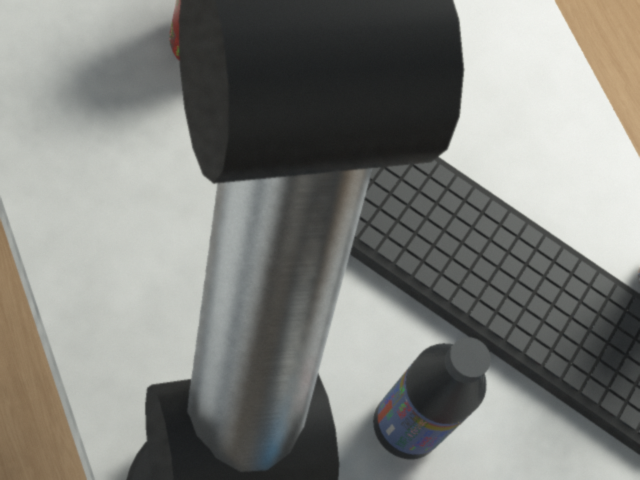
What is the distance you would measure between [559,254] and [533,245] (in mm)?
26

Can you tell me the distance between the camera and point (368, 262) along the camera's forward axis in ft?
3.485

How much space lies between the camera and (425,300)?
1.056 metres

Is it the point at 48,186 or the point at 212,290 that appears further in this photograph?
the point at 48,186

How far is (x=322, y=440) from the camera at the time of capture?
0.776m

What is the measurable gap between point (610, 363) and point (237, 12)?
0.651 m

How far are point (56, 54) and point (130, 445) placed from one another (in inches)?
14.21

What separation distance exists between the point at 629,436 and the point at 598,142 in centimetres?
29.6

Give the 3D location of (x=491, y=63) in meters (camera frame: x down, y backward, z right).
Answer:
(-0.170, -1.198, 0.166)

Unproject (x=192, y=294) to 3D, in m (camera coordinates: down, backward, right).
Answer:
(0.045, -1.023, -0.105)

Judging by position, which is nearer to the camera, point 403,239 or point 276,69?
point 276,69

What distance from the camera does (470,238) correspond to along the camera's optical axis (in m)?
1.086

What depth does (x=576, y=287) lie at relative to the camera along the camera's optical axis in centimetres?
108.8

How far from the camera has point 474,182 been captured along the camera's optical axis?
3.663 ft

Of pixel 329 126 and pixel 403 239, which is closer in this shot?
pixel 329 126

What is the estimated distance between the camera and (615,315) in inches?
42.70

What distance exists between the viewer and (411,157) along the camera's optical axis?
56.6 centimetres
